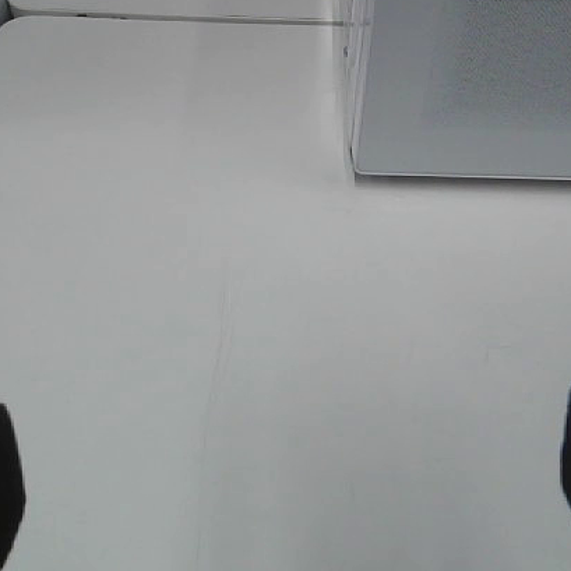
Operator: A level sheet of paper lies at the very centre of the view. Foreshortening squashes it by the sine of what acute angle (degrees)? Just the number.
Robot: 50
